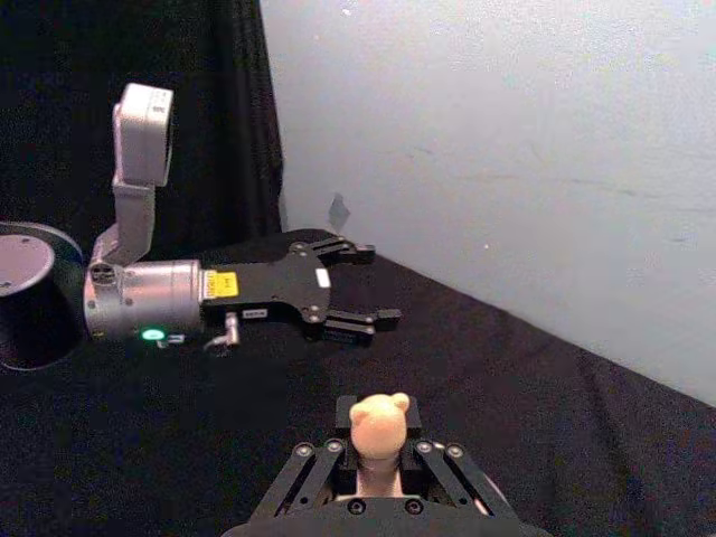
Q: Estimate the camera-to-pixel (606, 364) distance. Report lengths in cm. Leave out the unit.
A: 45
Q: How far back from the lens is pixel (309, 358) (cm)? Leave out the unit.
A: 48
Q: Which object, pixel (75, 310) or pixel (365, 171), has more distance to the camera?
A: pixel (365, 171)
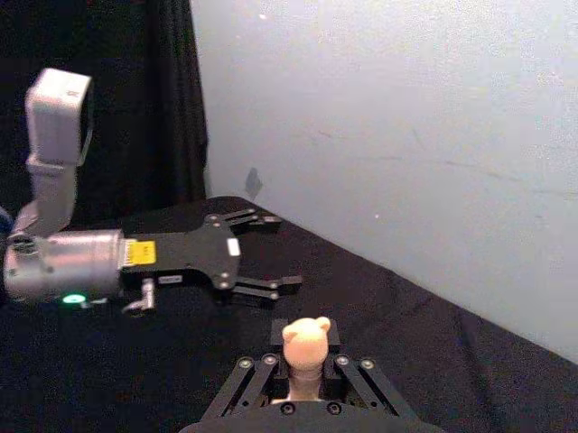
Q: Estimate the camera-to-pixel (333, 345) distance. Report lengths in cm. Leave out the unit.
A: 14
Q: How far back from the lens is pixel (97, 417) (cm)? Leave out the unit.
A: 30
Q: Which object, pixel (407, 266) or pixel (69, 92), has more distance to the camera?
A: pixel (407, 266)
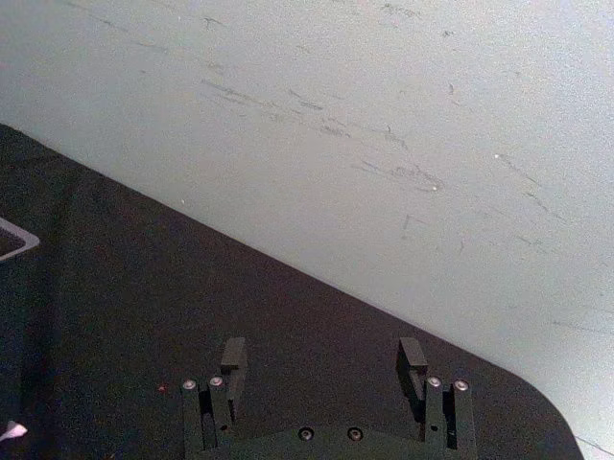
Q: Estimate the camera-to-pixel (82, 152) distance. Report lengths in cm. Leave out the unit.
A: 49
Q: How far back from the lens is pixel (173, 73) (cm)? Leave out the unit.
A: 42
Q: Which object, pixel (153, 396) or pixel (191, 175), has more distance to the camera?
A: pixel (191, 175)
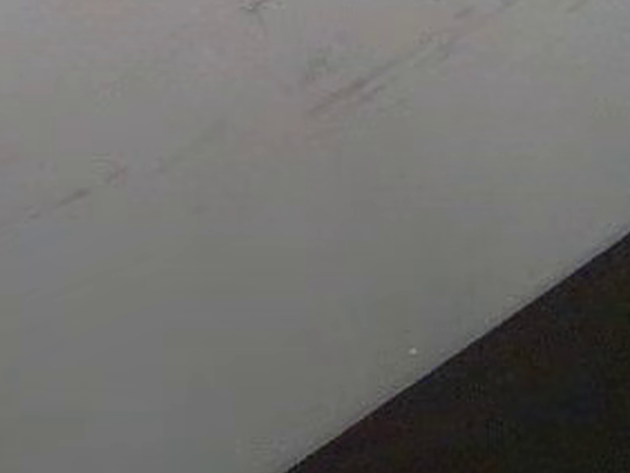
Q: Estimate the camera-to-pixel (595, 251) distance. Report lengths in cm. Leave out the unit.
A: 59
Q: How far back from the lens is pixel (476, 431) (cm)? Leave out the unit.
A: 49
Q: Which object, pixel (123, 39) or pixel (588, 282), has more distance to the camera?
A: pixel (588, 282)
